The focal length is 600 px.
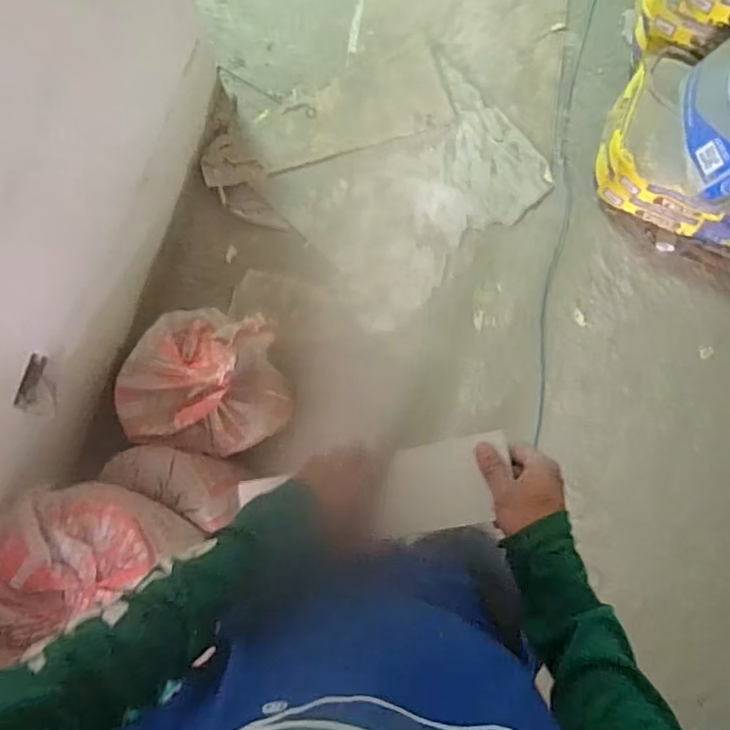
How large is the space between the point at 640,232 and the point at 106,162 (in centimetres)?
122.5

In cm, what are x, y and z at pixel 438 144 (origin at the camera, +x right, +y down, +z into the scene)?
(19.4, -55.5, 153.0)

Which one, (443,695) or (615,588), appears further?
(615,588)

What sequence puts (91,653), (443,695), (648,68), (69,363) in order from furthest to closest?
1. (648,68)
2. (69,363)
3. (443,695)
4. (91,653)

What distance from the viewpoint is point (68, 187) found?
1057mm

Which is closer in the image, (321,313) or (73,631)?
(73,631)

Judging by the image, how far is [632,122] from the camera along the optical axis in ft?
4.360

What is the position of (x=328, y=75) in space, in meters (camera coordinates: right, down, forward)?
(-0.087, -0.765, 1.636)

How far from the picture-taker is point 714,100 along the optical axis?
117.7 centimetres

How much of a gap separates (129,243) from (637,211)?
3.892ft

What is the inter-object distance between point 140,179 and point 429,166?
680 millimetres

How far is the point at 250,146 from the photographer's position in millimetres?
1565

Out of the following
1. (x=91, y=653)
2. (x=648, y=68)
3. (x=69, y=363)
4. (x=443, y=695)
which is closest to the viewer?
(x=91, y=653)

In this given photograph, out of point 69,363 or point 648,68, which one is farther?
point 648,68

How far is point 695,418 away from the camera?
147.2cm

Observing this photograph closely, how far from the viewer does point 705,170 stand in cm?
123.6

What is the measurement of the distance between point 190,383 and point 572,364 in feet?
2.964

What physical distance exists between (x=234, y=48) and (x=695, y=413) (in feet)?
4.978

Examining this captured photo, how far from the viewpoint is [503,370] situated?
1.483 metres

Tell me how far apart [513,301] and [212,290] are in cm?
74.1

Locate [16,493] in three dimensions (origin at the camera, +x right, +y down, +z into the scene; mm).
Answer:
(-623, 234, 1138)

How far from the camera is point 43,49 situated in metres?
0.905

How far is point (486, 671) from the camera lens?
49.3cm
